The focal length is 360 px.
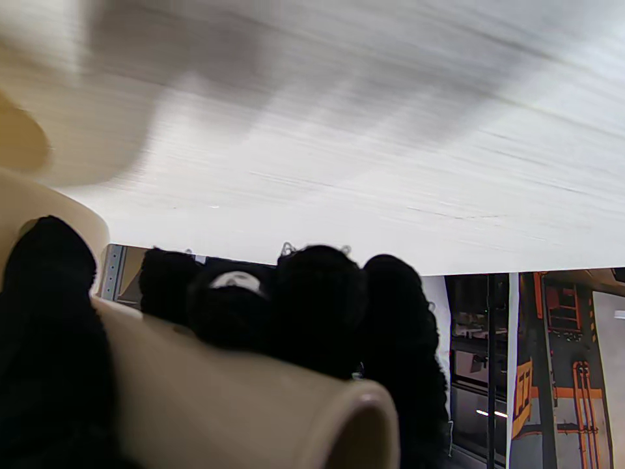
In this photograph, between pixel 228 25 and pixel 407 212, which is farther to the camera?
pixel 407 212

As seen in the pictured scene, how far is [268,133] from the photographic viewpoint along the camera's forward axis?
0.456 ft

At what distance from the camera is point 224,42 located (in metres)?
0.091

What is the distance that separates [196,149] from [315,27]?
8.8 centimetres

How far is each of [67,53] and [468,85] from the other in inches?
4.48

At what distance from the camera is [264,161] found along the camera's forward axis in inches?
6.50

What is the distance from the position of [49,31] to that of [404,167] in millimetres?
137

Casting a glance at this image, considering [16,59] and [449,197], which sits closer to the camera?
[16,59]

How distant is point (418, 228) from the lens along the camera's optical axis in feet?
0.901

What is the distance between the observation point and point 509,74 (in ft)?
0.337

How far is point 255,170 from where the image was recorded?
6.96 inches

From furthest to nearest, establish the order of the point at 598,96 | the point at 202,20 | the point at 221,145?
the point at 221,145 > the point at 598,96 > the point at 202,20

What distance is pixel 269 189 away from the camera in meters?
0.205

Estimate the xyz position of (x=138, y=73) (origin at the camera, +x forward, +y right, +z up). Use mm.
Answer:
(102, -53, 49)

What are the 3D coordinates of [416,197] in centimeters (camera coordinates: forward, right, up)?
(20.4, 5.5, 2.0)

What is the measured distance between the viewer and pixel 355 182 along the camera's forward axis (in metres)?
0.187

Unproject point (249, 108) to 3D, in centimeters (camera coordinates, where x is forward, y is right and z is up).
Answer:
(12.1, -2.2, 4.3)

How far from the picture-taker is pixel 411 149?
0.147 meters

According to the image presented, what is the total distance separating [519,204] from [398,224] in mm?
77

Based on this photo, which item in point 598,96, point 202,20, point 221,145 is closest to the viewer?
point 202,20

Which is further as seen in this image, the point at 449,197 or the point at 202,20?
the point at 449,197

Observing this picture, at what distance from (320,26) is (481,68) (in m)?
0.044

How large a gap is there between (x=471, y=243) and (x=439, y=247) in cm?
3.2
